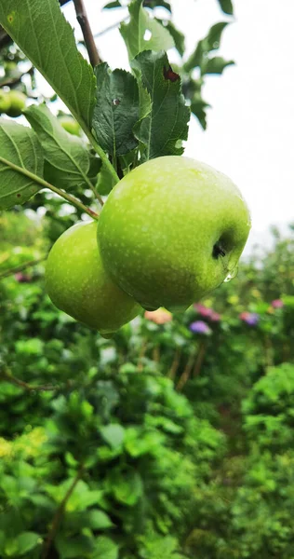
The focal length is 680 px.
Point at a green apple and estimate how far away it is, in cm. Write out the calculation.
Pixel: (172, 232)
Endpoints: (124, 290), (222, 174)
Size in the image = sqrt((222 - 124)^2 + (290 - 174)^2) = 152 px
True size ≈ 6.6 cm
Depth = focal length * true size / size in the image = 680 * 6.6 / 152 = 29.5 cm
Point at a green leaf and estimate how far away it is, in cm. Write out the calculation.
Pixel: (162, 107)
Endpoints: (153, 52), (166, 155)
Size in the image = sqrt((166 - 153)^2 + (155 - 52)^2) = 104 px
True size ≈ 4.8 cm
Depth = focal length * true size / size in the image = 680 * 4.8 / 104 = 31.4 cm
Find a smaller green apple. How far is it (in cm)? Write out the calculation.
Pixel: (86, 282)
Endpoints: (60, 236), (113, 332)
Size in the image = sqrt((113 - 60)^2 + (332 - 236)^2) = 110 px
True size ≈ 5.5 cm
Depth = focal length * true size / size in the image = 680 * 5.5 / 110 = 34.0 cm
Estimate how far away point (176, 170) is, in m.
0.297
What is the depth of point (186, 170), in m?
0.298
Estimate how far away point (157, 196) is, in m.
0.294
